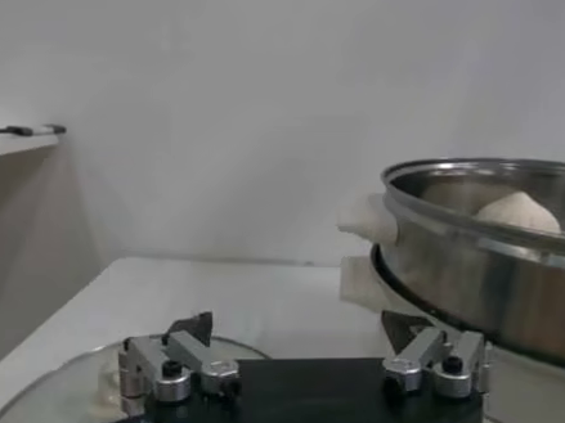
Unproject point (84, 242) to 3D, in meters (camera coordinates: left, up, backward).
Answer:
(0.354, -0.055, -0.746)

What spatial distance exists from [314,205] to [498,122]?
30.4 cm

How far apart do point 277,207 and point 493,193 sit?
1.160 feet

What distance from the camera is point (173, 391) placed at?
14.7cm

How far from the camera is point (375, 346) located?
19.54 inches

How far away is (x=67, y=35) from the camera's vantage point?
65.9cm

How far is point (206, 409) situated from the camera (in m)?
0.143

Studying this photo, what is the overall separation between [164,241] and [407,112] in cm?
45.3

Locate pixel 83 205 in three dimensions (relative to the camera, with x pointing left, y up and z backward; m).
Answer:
(0.348, 0.011, -0.729)

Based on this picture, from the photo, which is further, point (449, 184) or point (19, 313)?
point (19, 313)

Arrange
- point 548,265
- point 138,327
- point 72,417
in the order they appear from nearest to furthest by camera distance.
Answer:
1. point 548,265
2. point 72,417
3. point 138,327

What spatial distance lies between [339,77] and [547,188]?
33.4 centimetres

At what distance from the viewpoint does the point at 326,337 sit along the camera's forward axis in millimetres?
511

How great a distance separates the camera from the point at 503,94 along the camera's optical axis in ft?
2.055

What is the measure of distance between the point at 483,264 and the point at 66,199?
2.274 feet

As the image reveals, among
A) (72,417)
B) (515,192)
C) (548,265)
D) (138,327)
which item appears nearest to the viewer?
(548,265)

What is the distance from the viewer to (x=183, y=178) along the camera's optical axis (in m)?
0.703

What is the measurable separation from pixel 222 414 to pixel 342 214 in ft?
0.730

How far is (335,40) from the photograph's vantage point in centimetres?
62.8

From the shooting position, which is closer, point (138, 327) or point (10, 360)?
point (10, 360)

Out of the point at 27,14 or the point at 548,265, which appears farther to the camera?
the point at 27,14

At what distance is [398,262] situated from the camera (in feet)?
1.033

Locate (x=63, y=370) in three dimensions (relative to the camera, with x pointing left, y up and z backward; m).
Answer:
(0.230, -0.167, -0.434)
